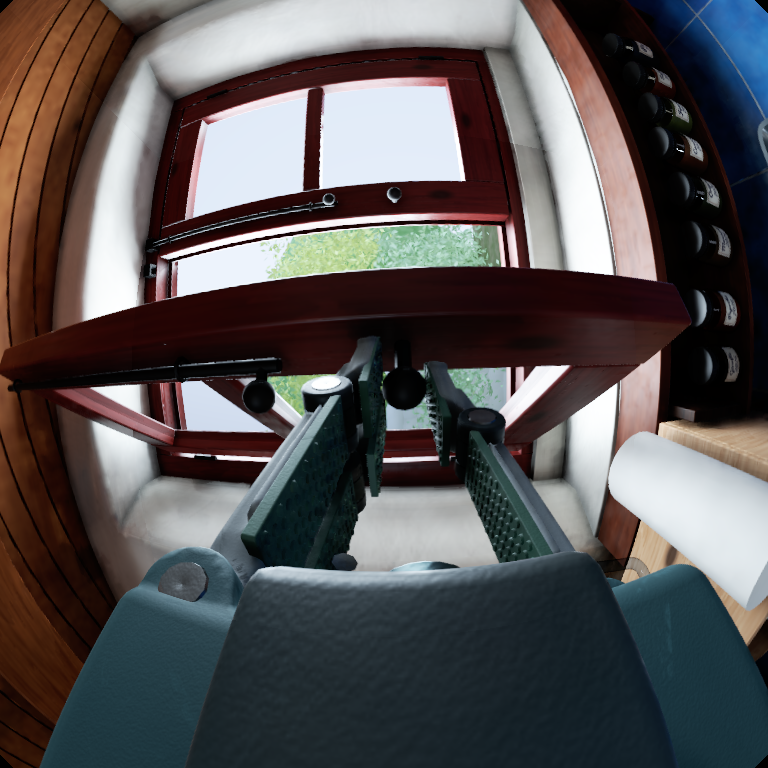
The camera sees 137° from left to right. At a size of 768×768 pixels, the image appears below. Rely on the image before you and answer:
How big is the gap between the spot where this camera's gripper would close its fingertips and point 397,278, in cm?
7.0

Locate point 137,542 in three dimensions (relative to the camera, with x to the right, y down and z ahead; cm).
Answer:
(-50.0, 32.1, 46.1)

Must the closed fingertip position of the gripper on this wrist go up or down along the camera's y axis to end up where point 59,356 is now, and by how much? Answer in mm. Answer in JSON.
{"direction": "up", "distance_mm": 34}

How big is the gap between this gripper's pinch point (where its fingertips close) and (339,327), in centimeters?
5.5

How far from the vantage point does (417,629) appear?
0.69 inches

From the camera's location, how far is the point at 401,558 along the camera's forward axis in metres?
0.445

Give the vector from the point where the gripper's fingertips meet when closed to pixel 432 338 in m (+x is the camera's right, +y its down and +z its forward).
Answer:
(0.018, -0.036, 0.017)

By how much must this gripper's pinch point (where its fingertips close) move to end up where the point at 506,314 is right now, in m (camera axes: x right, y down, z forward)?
(0.057, -0.047, -0.007)

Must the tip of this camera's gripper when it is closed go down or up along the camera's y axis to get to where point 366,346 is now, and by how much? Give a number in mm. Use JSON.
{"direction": "up", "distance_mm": 28}

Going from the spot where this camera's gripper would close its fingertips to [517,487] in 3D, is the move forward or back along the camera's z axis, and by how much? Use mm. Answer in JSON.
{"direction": "back", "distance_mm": 90}

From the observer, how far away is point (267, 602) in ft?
0.064

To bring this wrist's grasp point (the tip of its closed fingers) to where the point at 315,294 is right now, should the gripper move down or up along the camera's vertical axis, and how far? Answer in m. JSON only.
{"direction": "up", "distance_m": 0.061}

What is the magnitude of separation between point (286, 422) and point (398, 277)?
0.884ft

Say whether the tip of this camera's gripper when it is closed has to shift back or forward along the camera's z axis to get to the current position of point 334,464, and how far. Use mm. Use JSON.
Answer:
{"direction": "back", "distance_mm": 72}

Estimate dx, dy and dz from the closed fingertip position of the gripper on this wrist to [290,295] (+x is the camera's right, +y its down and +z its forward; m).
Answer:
(-0.067, -0.061, 0.007)

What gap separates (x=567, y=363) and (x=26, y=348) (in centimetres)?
56.6

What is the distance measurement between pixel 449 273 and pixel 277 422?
0.284 metres

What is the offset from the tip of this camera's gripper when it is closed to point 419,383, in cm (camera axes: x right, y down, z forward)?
(0.8, -0.9, 0.1)

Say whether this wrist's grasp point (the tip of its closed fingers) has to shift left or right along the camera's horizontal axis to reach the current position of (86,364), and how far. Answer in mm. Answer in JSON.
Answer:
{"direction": "left", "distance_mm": 286}

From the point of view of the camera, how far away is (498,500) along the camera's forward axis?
0.288ft
